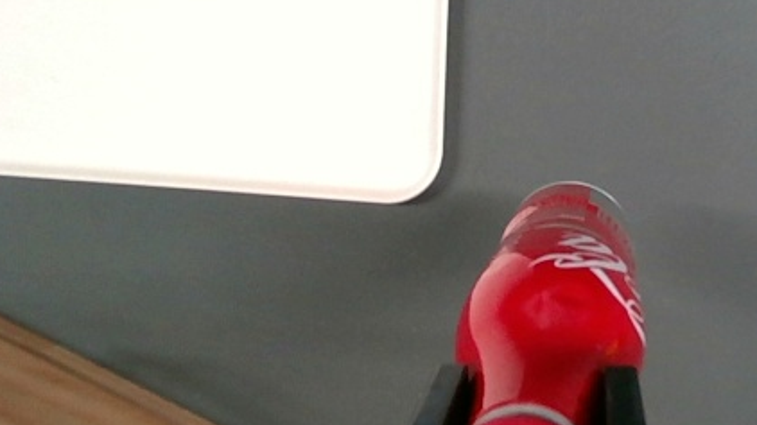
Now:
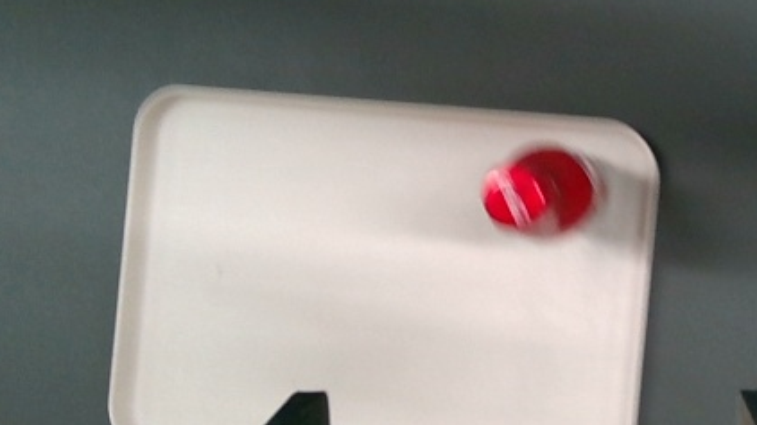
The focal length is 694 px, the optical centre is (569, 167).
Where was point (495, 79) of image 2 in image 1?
out of view
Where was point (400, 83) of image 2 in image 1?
out of view
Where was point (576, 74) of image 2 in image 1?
out of view
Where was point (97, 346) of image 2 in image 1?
out of view
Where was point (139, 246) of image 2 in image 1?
out of view
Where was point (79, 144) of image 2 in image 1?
out of view
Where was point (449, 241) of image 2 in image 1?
out of view
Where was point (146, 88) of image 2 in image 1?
out of view
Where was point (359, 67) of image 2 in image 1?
out of view
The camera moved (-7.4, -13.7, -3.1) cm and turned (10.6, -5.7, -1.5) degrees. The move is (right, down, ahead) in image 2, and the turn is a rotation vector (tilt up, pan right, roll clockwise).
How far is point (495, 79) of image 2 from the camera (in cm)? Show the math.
Match in image 1: out of view, so can't triangulate
Depth ~ 48.6 cm
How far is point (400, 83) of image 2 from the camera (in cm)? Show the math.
Match in image 1: out of view, so can't triangulate
Depth ~ 49.4 cm
